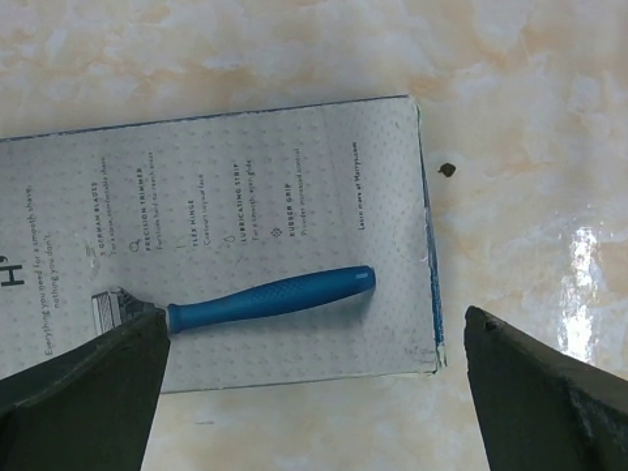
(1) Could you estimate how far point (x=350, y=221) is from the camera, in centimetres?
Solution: 20 cm
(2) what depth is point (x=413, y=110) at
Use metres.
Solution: 0.20 m
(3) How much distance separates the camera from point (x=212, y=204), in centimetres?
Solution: 21 cm
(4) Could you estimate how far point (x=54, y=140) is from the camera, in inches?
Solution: 8 in
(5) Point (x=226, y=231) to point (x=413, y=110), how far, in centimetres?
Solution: 9 cm
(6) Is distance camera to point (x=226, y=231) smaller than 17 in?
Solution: yep
